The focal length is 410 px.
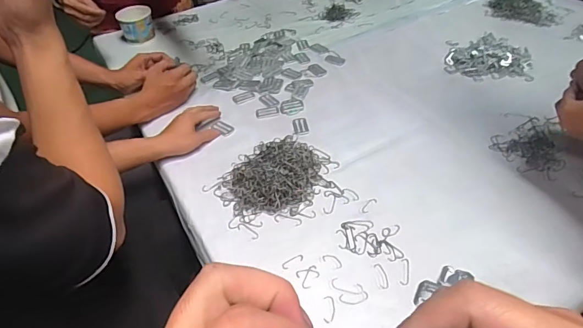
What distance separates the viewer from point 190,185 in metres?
0.738

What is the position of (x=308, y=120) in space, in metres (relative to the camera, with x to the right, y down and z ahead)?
(0.035, -0.089, 0.837)

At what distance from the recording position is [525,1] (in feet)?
3.694

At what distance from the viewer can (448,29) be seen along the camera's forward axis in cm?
107.1

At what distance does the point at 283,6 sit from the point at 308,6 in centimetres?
7.8

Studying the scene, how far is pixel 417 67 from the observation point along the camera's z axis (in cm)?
95.6

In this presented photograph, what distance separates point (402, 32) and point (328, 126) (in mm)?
436

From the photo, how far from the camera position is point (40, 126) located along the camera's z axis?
42.8 cm

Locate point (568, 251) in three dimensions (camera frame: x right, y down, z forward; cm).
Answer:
(37.7, 11.9, 56.2)

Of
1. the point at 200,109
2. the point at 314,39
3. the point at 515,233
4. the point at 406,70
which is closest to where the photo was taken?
the point at 515,233

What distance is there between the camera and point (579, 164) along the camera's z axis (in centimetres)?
70.7

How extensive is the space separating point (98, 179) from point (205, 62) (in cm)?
66.1

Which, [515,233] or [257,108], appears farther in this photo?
[257,108]

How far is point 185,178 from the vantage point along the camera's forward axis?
2.471ft

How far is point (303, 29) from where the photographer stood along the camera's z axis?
44.86 inches

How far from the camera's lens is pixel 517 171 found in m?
0.707

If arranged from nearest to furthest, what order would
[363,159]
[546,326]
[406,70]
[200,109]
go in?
[546,326] < [363,159] < [200,109] < [406,70]

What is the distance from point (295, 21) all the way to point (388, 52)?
312 mm

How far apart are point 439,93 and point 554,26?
444 millimetres

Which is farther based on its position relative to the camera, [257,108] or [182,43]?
[182,43]

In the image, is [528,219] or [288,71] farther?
[288,71]

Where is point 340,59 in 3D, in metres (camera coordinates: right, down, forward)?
(0.120, -0.255, 1.009)

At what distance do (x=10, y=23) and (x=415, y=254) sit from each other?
1.854 feet
